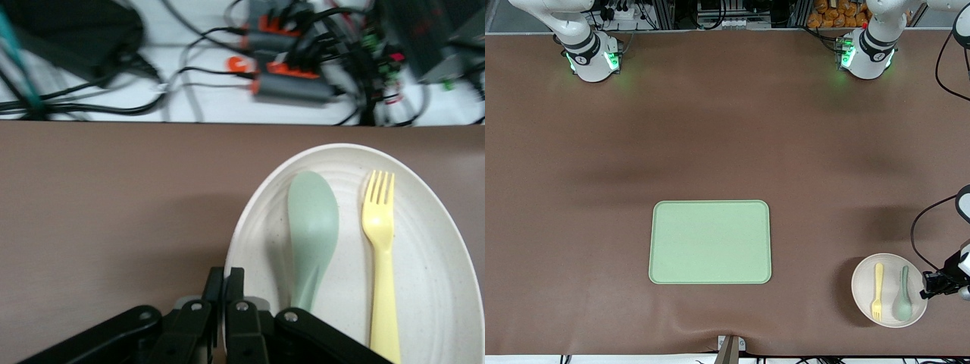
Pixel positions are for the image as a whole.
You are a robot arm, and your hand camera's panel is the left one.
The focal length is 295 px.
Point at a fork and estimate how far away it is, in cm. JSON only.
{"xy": [380, 250], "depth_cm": 18.8}
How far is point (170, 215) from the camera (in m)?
0.268
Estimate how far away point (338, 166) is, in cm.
19.1
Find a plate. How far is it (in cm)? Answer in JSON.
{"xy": [432, 250], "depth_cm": 19.7}
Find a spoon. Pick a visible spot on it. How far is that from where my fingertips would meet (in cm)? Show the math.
Where the fingertips would meet: at (226, 296), depth ≈ 16.4 cm
Spoon: at (312, 228), depth ≈ 17.2 cm
Forward = object depth - fingertip depth = 17.2 - 16.4 = 0.8 cm
Right of the fingertips ≈ 5.0 cm
Down from the fingertips ≈ -3.7 cm
Total distance = √(forward² + right² + down²) = √(0.8² + 5.0² + (-3.7)²) = 6.3 cm
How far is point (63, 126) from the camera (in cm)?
26.7
